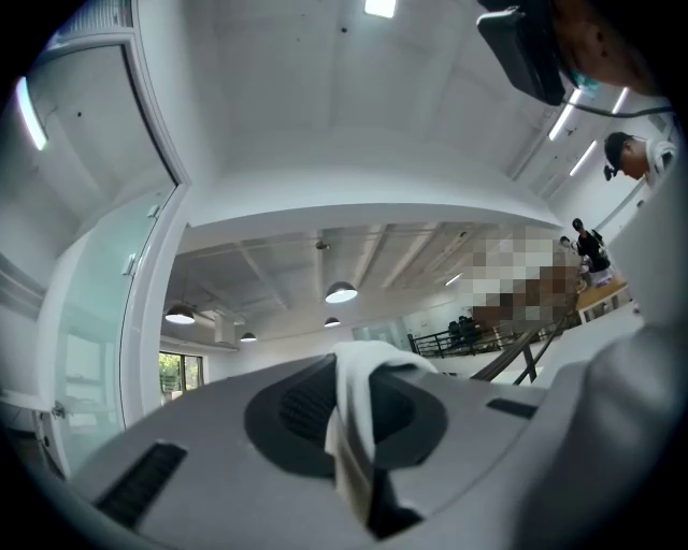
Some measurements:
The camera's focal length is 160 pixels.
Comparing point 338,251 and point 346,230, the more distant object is point 338,251.
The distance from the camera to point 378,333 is 5.8 m.
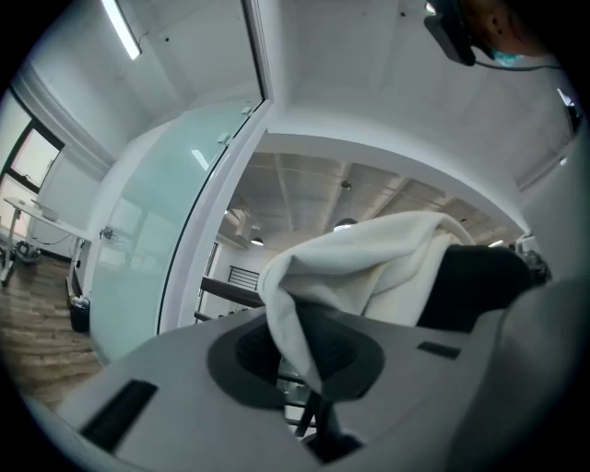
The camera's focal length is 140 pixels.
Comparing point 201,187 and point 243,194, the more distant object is point 243,194.
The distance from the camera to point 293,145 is 1.0 m.
